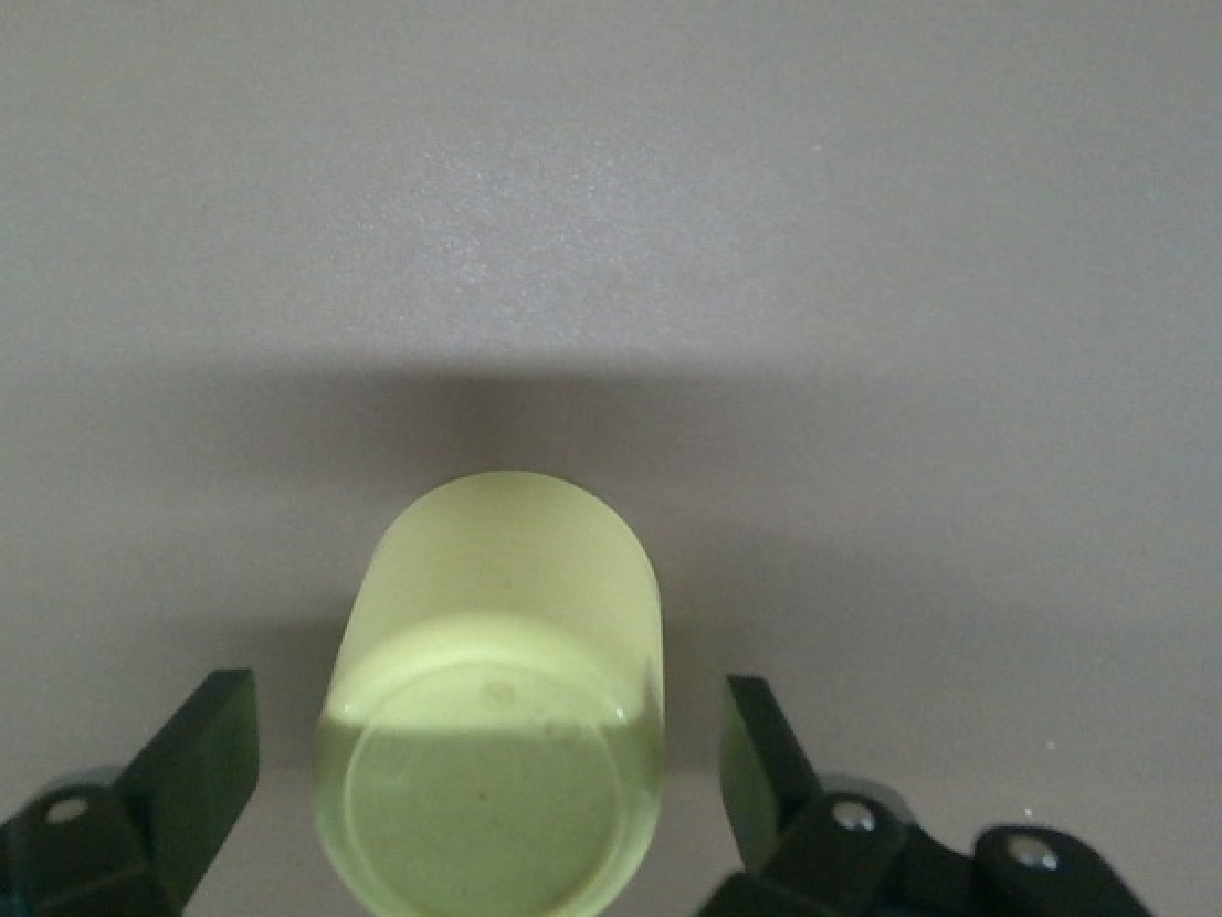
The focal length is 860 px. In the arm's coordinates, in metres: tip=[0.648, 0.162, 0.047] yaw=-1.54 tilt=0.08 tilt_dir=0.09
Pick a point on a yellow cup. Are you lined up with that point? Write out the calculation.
Yellow cup: at (493, 708)
Where the gripper would land: (497, 701)
Error right in the picture ≈ 0.001 m
Error up in the picture ≈ 0.012 m
Picture right, in the arm's axes = (cos(yaw), sin(yaw)) = (cos(-1.54), sin(-1.54)) = (0.031, -1.000)
Picture up, in the arm's axes = (-sin(yaw), cos(yaw)) = (1.000, 0.031)
Move = error right * picture right + error up * picture up = 0.001 * (0.031, -1.000) + 0.012 * (1.000, 0.031) = (0.012, -0.001) m
Target = tip + move = (0.648, 0.162) + (0.012, -0.001) = (0.660, 0.161) m
Length of the move = sqrt(0.012^2 + (-0.001)^2) = 0.012 m
Lined up (within 0.02 m)? 0.012 < 0.02, so yes
